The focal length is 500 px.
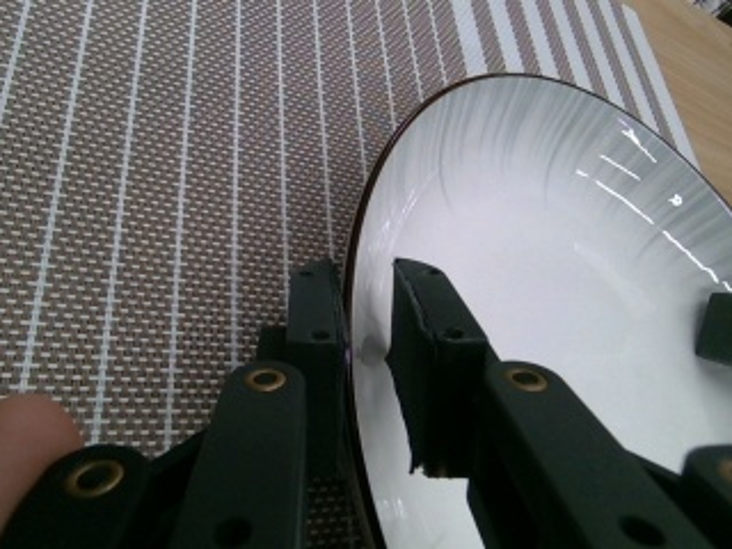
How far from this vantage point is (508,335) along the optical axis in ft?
0.455

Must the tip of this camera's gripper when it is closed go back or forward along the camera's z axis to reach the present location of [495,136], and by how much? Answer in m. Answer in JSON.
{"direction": "forward", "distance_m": 0.031}

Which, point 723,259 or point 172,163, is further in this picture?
point 723,259

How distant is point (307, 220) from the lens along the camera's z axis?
0.417 feet

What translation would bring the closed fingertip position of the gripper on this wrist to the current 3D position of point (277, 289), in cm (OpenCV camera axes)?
(-2.0, -0.3, 0.2)

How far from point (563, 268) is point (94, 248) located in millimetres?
139

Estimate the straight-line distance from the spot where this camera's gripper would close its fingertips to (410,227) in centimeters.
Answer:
2.6

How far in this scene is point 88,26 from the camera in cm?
11.3

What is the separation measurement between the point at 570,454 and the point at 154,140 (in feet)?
0.343

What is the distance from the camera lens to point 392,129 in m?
0.156

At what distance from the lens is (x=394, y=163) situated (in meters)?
0.102

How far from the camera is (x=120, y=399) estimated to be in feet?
0.293

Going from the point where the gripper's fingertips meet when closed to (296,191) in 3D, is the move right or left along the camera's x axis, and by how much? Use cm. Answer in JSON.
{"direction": "left", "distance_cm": 1.8}

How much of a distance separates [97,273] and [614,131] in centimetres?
15.8

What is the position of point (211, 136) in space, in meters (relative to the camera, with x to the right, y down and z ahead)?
(-0.039, -0.035, 0.121)

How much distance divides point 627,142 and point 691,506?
0.461ft

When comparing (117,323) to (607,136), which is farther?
(607,136)

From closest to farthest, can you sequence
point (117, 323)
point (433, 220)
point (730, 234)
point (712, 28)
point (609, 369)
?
point (117, 323), point (433, 220), point (609, 369), point (730, 234), point (712, 28)

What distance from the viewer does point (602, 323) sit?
170mm

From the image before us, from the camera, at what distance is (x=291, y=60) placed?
14.5 centimetres

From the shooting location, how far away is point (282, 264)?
118mm

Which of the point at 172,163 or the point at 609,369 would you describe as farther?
the point at 609,369

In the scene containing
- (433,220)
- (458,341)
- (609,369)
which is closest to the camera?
(458,341)

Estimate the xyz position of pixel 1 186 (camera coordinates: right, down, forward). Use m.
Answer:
(-0.072, -0.018, 0.091)

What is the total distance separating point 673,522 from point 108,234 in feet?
0.334

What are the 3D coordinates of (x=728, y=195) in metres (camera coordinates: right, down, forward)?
(0.184, -0.040, 0.271)

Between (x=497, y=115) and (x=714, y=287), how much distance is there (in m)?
0.109
